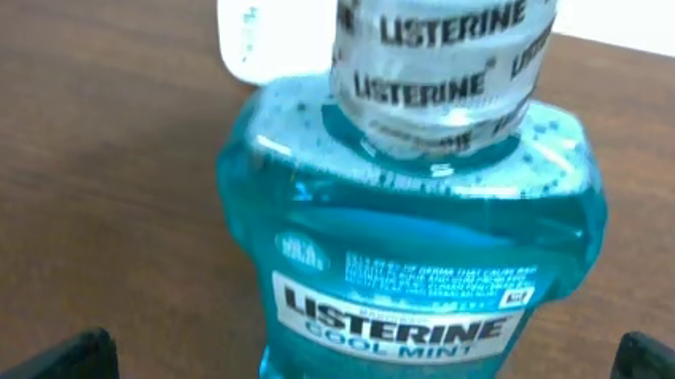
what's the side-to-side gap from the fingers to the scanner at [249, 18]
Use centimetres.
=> 6.4 cm left
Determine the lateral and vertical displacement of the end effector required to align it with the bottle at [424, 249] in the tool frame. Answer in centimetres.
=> 1.1 cm right, 2.0 cm up
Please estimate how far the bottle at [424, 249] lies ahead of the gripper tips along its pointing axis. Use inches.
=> 0.2 in
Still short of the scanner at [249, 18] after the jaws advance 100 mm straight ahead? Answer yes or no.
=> Yes
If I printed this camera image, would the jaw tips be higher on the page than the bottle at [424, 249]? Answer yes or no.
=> No
